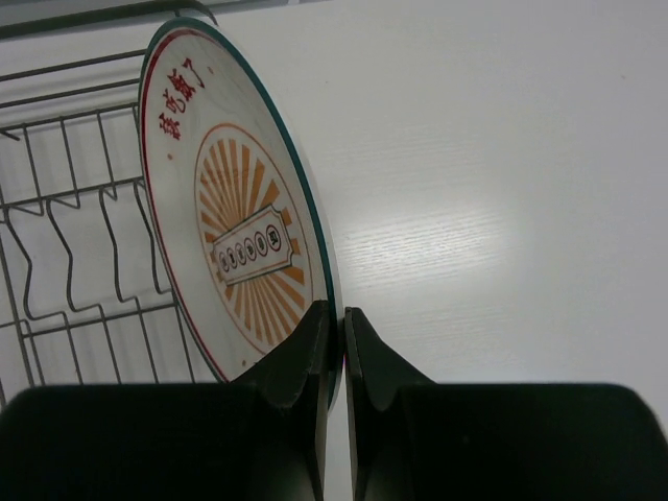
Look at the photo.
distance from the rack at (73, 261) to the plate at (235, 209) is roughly 24.6 centimeters
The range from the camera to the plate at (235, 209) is 19.5 centimeters.
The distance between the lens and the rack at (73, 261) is 35.6 centimeters.
